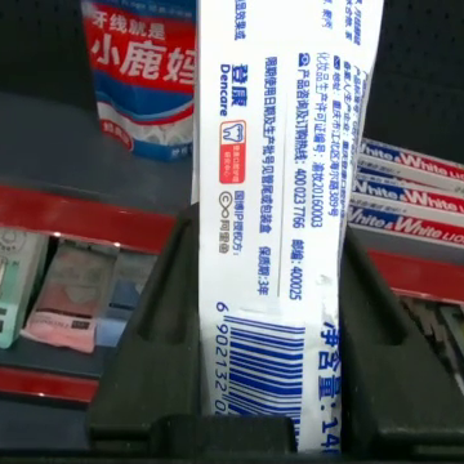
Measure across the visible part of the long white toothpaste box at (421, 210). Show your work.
Real size ≈ 5.1 cm
Edge pixels: (416, 238), (426, 187)
Apparent size = √((426 - 416)² + (238 - 187)²) = 52 px
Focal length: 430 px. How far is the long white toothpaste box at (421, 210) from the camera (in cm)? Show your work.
Distance from the camera = focal length × real size / apparent size = 430 × 5.1 / 52 = 42.2 cm
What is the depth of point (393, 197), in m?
0.401
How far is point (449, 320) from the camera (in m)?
0.875
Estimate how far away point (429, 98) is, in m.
0.620
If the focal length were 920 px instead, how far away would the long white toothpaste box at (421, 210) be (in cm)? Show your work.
Distance from the camera = focal length × real size / apparent size = 920 × 5.1 / 52 = 90.2 cm
